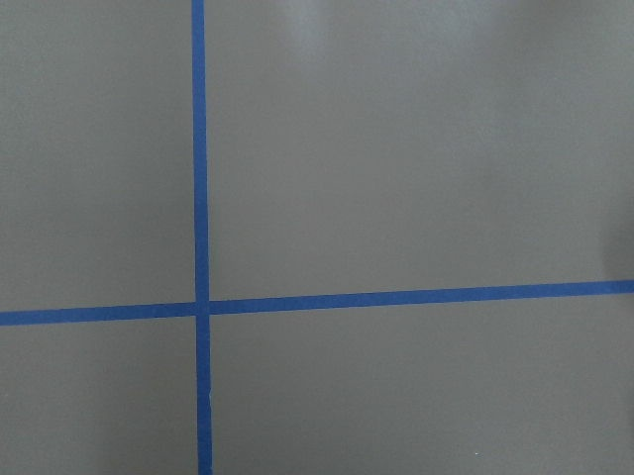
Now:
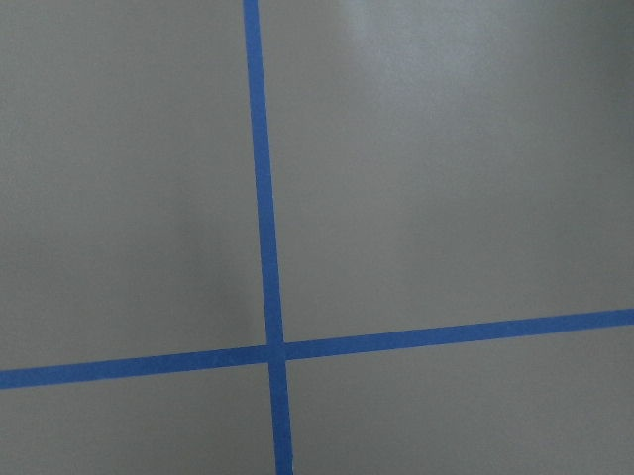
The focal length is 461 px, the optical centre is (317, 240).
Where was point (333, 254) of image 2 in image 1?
[253, 232]
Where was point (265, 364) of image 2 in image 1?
[193, 317]
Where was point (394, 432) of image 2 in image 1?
[293, 375]
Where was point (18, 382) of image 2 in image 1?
[3, 321]
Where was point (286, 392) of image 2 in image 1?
[208, 339]
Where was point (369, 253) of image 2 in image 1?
[283, 232]
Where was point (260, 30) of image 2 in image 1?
[204, 42]
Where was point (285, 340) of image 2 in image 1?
[210, 299]
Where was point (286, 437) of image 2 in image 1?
[206, 374]
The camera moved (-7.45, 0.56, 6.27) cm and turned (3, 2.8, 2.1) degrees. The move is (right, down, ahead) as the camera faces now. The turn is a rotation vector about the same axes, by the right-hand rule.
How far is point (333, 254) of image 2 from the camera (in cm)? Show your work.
Same point in image 1: (253, 232)
Lens distortion: small
Corrected for the turn = (253, 232) rotated by (-3, -2.8, -2.1) degrees = (230, 259)
Shift in x = 230 - 333 = -103 px
Pixels from centre = 230 - 317 = -87 px
Depth = (focal length × move right - pixels from centre × move ahead) / shift = (461 × (-7.45) - (-87) × 6.27) / (-103) = (-3434.45 - (-545.49)) / (-103) = -2888.96 / (-103) = 28.0 cm
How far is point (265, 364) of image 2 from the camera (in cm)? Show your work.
Same point in image 1: (193, 317)
Lens distortion: small
Corrected for the turn = (193, 317) rotated by (-3, -2.8, -2.1) degrees = (170, 348)
Shift in x = 170 - 265 = -95 px
Pixels from centre = 170 - 317 = -147 px
Depth = (focal length × move right - pixels from centre × move ahead) / shift = (461 × (-7.45) - (-147) × 6.27) / (-95) = (-3434.45 - (-921.69)) / (-95) = -2512.76 / (-95) = 26.5 cm
